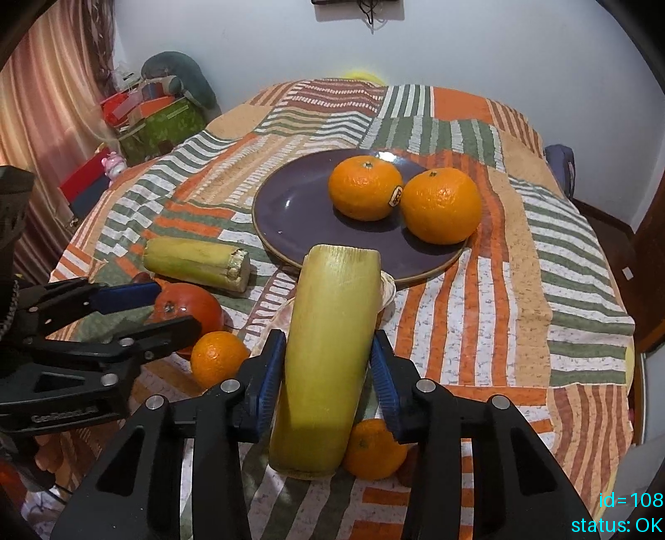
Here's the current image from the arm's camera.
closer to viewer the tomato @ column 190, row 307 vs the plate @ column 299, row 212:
The tomato
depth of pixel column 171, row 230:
0.243 meters
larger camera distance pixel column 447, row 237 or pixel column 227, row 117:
Pixel column 227, row 117
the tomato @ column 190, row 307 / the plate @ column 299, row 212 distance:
0.131 meters
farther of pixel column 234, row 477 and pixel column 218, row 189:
Pixel column 218, row 189
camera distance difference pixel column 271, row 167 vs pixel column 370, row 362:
0.192 meters
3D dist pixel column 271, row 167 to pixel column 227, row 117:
0.247 meters
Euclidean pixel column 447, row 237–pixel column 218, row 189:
0.252 meters
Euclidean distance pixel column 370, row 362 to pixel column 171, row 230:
0.248 meters
